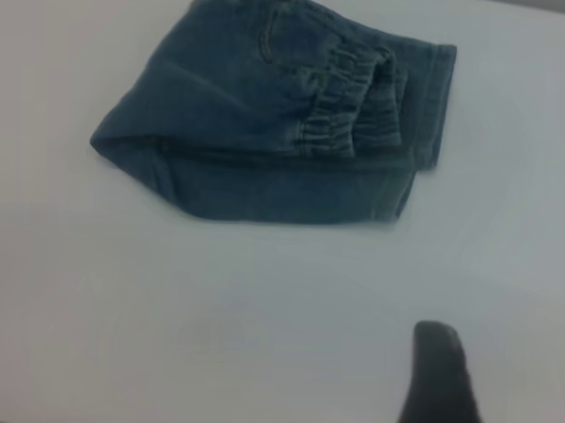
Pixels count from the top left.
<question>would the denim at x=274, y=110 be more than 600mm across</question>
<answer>no</answer>
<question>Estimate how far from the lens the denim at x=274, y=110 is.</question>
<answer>0.562m</answer>
